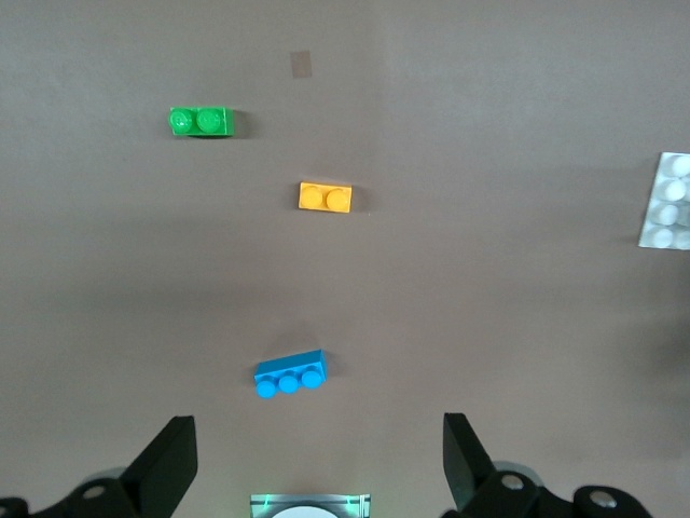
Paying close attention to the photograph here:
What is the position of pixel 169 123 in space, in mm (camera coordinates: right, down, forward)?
(-222, -174, 515)

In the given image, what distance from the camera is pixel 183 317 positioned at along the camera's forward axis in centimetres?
58.6

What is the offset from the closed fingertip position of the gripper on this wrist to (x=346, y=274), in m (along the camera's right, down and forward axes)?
(0.008, -0.047, 0.411)

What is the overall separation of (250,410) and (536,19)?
0.648 meters

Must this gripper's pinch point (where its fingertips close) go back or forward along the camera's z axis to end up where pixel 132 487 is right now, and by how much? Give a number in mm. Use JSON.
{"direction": "back", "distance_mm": 52}

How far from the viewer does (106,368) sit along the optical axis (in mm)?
605

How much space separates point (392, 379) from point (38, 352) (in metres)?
0.514

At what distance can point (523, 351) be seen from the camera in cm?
61.5

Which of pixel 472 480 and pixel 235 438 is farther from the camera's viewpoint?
pixel 235 438

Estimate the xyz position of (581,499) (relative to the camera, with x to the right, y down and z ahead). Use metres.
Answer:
(0.055, 0.055, 0.097)

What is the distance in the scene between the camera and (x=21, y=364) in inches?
23.56

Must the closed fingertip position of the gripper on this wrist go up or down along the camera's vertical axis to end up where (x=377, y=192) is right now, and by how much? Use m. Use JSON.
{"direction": "up", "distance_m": 0.155}

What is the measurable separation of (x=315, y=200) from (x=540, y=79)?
1.036ft

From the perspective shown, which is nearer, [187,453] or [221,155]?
[187,453]

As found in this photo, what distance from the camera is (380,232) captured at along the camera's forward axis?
56.1 cm

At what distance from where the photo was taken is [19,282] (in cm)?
56.5

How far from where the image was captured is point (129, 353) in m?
0.599

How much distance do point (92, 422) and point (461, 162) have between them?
658 mm

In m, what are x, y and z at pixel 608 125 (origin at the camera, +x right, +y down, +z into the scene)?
(0.333, -0.176, 0.529)

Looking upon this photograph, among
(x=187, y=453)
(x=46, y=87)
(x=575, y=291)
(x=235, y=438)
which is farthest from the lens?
(x=235, y=438)

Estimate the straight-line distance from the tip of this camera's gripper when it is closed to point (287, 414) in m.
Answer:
0.506

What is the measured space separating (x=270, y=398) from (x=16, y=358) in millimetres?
367

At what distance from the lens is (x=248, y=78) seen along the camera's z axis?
1.653 feet

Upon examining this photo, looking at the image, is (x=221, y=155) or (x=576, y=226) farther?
(x=576, y=226)

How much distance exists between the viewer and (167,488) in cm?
12.6

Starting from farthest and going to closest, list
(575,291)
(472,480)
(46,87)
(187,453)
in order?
(575,291)
(46,87)
(187,453)
(472,480)

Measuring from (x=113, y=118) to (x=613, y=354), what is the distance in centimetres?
76.4
